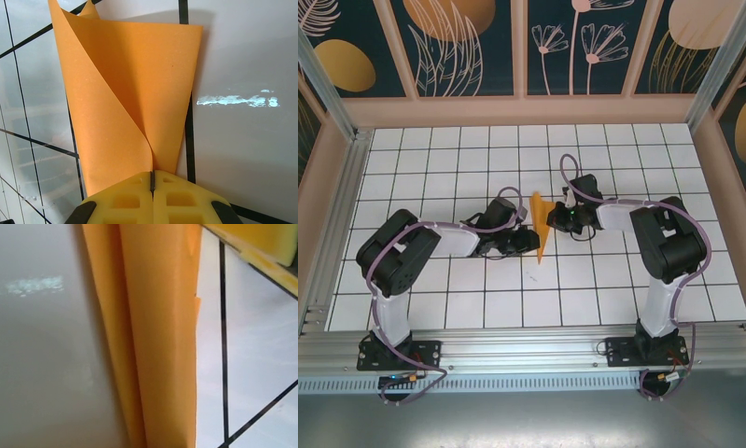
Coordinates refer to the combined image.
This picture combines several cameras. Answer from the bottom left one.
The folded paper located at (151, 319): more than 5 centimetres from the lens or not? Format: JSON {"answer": true}
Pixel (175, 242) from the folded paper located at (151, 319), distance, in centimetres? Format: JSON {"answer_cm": 2.0}
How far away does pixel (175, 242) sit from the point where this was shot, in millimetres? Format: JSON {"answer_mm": 79}
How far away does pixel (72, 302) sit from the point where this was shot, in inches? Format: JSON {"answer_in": 3.0}
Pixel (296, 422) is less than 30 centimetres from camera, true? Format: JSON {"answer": true}
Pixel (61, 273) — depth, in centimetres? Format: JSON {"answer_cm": 7.4}
